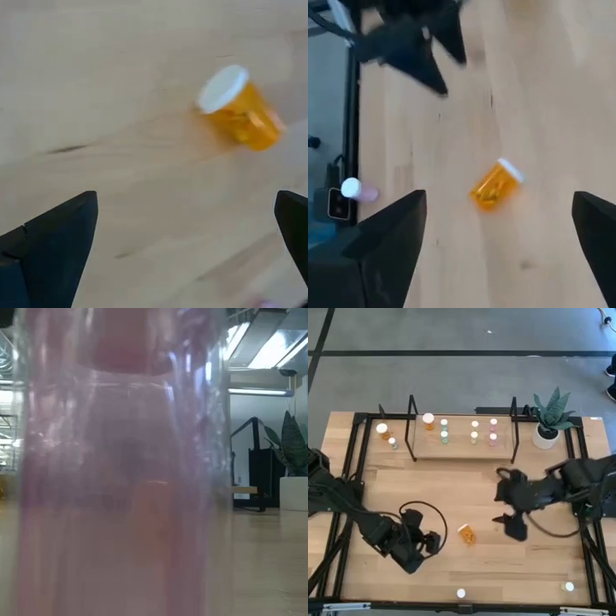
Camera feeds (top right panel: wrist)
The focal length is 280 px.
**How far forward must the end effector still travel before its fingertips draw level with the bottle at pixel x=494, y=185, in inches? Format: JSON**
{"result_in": 9.8}

